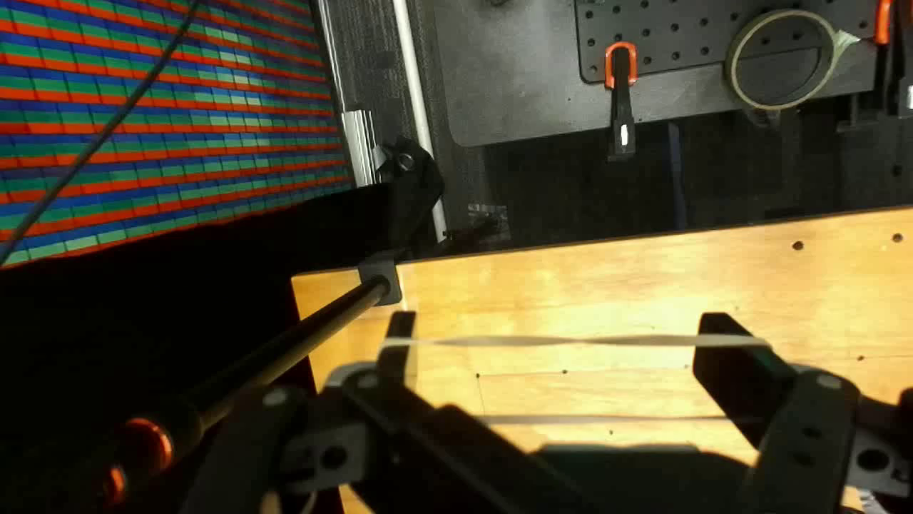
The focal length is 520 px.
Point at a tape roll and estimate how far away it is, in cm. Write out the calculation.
Position in the image: (838, 40)
Endpoints: (744, 27), (822, 86)
Size in the image = sqrt((822 - 744)^2 + (86 - 27)^2) = 98 px
Physical size ≈ 9.2 cm
Distance = focal length * physical size / size in the image = 520 * 9.2 / 98 = 48.8 cm
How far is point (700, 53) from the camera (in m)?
0.513
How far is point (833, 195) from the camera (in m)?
1.358
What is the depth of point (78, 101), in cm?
72.7
